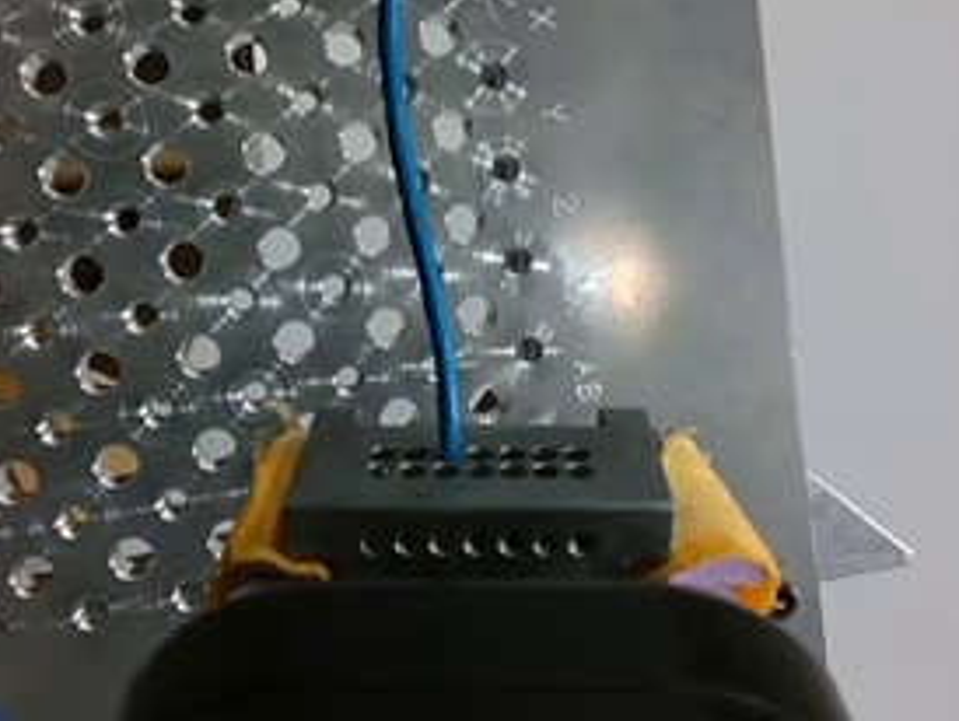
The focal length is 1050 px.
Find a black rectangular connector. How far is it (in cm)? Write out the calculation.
Pixel: (554, 509)
Opposite edges: (292, 493), (666, 493)
Size in the image = 666 - 292 = 374 px
Actual size ≈ 3.9 cm
Depth = focal length * actual size / size in the image = 1050 * 3.9 / 374 = 10.9 cm
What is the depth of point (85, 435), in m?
0.217
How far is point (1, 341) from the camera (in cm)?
21.3
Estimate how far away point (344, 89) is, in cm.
22.0
